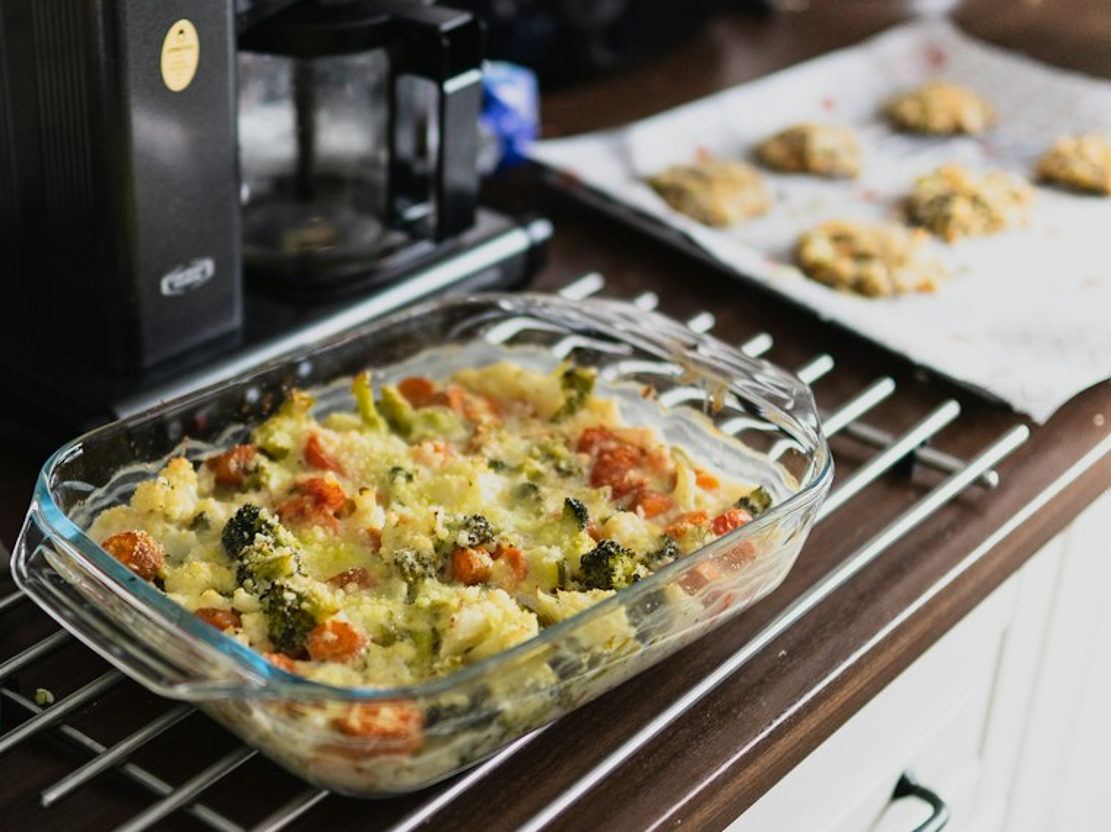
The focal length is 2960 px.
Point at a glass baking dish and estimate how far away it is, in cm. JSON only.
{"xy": [485, 683], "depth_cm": 108.4}
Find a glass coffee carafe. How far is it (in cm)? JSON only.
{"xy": [359, 127], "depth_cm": 142.2}
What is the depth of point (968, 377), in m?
1.391
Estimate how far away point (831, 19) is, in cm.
189.2
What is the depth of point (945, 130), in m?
1.702
